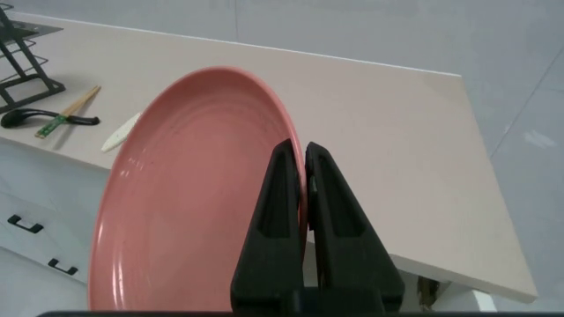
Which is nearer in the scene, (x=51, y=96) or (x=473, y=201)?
(x=473, y=201)

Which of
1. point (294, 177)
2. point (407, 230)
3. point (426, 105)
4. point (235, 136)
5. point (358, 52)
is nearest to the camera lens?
point (294, 177)

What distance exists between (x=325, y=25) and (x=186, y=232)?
2.393 ft

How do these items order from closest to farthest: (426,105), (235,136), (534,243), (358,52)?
1. (235,136)
2. (426,105)
3. (358,52)
4. (534,243)

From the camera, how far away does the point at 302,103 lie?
583mm

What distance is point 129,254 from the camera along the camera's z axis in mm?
179

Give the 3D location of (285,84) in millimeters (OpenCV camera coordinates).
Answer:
(13, -170, 647)

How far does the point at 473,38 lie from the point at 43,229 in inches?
46.60

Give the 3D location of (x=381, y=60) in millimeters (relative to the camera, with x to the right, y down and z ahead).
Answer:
(271, -267, 761)

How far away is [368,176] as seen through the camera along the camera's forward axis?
418 millimetres

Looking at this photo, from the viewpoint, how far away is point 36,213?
70.6 cm

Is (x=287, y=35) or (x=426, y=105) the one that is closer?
(x=426, y=105)

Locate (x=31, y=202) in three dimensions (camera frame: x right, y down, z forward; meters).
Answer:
(-0.575, 0.098, 0.666)

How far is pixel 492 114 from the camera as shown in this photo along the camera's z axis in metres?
0.750

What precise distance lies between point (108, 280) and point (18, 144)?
0.465 m

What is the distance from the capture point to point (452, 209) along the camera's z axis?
371mm

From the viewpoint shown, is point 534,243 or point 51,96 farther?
point 534,243

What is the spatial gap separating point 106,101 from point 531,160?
42.55 inches

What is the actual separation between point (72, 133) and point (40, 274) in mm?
935

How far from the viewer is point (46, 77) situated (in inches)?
23.09

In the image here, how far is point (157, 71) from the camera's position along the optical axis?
27.41 inches

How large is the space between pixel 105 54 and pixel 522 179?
4.081ft

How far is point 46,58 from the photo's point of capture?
75.5cm
